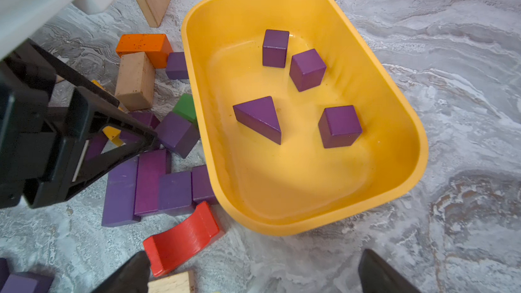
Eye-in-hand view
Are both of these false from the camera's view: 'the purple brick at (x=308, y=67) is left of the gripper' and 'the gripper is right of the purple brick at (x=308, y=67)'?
Yes.
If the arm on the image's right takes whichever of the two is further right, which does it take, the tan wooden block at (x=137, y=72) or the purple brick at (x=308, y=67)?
The purple brick.
